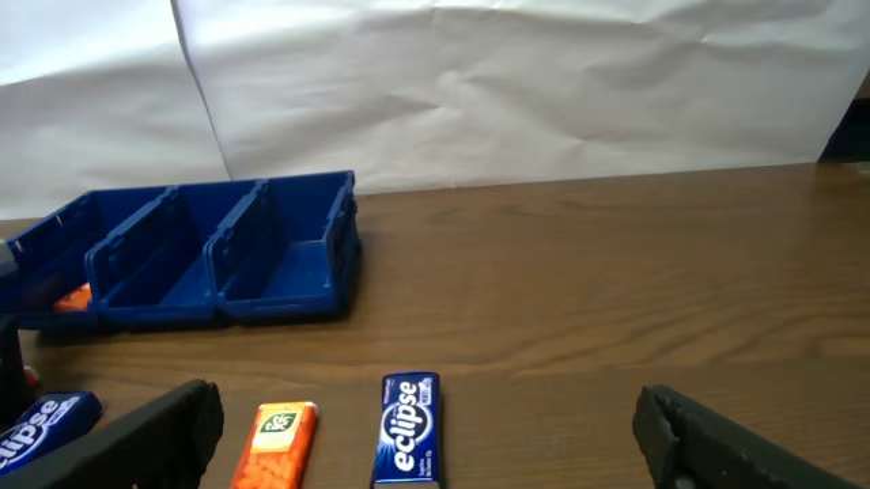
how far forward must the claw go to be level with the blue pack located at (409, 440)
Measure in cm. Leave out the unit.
10.1

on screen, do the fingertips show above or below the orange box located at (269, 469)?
above

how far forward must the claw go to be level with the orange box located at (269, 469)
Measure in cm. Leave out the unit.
8.7

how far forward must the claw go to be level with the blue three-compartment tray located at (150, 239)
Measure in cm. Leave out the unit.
29.3

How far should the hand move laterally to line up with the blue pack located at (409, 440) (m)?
left 0.016

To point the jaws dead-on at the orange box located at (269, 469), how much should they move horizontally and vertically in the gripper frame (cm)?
left 9.5 / down 15.7

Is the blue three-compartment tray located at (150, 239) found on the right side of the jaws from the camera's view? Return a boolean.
false

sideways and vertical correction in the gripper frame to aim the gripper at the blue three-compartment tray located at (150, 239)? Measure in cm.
left 27.2 / down 11.6

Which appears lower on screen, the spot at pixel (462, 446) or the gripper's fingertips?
the spot at pixel (462, 446)

